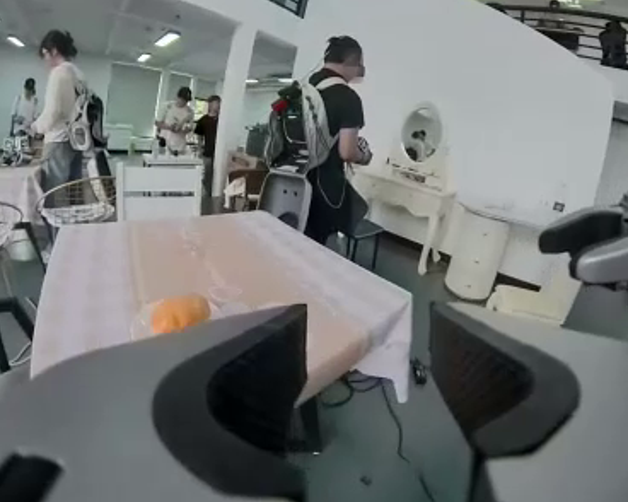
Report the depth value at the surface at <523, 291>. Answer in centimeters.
124.8 centimeters from the camera.
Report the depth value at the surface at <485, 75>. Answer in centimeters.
168.2 centimeters from the camera.
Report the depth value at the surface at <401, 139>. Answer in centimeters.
246.9 centimeters from the camera.
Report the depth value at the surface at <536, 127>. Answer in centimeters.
153.1 centimeters from the camera.
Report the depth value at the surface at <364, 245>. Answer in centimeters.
268.4 centimeters from the camera.
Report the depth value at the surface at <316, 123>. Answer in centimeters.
107.0 centimeters from the camera.
